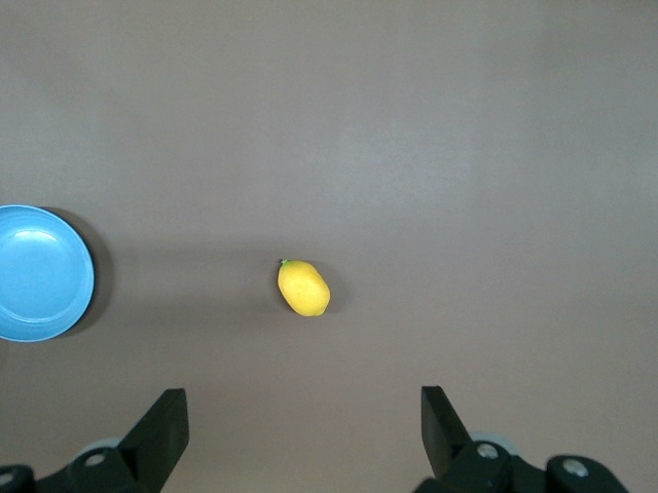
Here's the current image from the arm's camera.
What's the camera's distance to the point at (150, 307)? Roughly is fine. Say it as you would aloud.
six hundred two millimetres
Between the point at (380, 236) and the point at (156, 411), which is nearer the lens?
the point at (156, 411)
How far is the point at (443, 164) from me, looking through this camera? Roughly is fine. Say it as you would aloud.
five hundred eighty-five millimetres
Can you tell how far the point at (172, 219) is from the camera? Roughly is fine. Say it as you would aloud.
five hundred eighty-eight millimetres
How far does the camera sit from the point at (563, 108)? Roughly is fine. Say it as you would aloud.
five hundred seventy-eight millimetres
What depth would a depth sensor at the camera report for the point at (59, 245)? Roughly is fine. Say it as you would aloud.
five hundred seventy-seven millimetres
